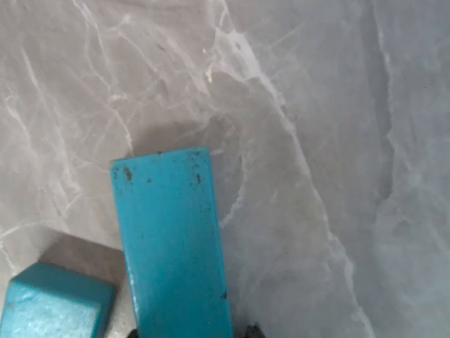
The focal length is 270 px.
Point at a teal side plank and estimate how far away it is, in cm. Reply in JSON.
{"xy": [161, 184], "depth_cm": 7.5}
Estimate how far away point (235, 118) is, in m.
0.09
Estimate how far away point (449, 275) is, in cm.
10.0
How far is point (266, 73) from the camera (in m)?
0.09
